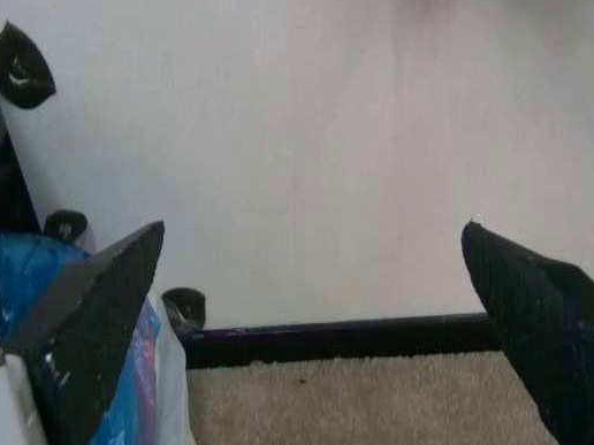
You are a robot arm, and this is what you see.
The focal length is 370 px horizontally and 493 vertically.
[request] Report the depth difference of the point at (469, 205) with respect to the point at (564, 317). (in millimetres) No need to be exact. Return JSON.
[reply] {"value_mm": 384}
[request] distance from camera to the point at (535, 199) in millimetres? No need to be exact. Return JSON.
[reply] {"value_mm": 467}
[request] what is distance of the point at (93, 56) to the camera
(in millimetres) No need to be exact. Return JSON.
[reply] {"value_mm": 381}
[request] What's the range from the camera to the point at (315, 145) in millimetres? No need to be exact. Return JSON.
[reply] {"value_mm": 429}
[request] Is the gap between the camera and the point at (334, 208) smaller than 270 millimeters? Return JSON.
[reply] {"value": false}
[request] Estimate the distance from the camera to the point at (489, 403). (in millimetres) No need to be exact. Return JSON.
[reply] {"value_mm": 499}
